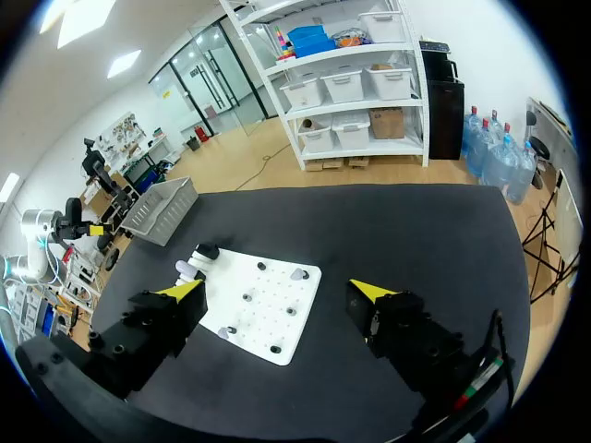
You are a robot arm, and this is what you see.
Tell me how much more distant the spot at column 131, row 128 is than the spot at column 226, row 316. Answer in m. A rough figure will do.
About 2.9 m.

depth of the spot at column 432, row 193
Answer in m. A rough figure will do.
About 0.3 m.

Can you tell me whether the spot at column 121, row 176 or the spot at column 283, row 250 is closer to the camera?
The spot at column 283, row 250.

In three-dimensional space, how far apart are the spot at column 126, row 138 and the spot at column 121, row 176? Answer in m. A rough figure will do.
About 1.4 m.

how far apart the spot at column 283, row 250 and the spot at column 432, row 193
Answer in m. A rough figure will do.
About 0.3 m.

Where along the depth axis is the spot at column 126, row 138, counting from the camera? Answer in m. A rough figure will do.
About 3.1 m.

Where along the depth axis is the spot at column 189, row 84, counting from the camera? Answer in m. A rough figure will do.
About 3.2 m.

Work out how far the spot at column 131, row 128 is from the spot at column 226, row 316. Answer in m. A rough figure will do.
About 5.0 m.

